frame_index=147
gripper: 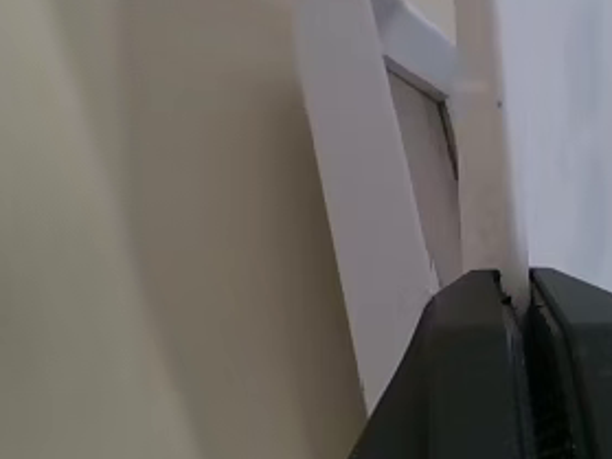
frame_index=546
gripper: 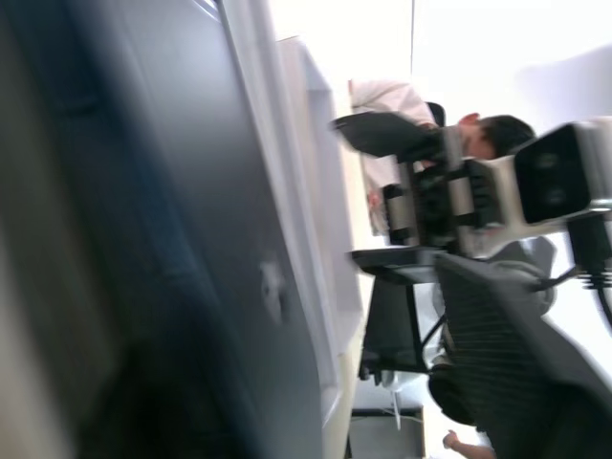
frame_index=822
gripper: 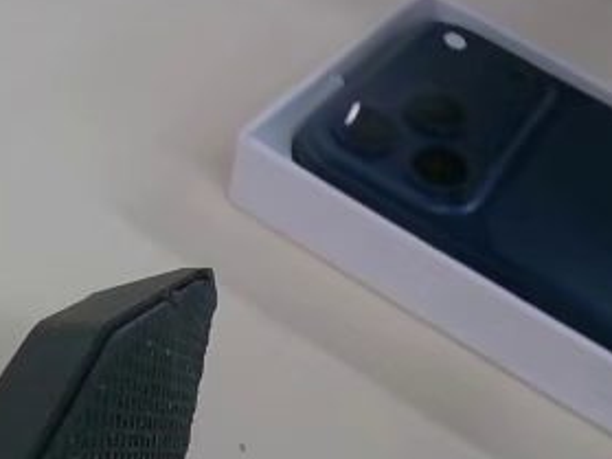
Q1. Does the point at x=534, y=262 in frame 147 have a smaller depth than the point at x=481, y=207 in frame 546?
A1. yes

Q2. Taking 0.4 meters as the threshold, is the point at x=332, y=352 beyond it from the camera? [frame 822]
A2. no

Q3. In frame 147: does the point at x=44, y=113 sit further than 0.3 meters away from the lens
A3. no

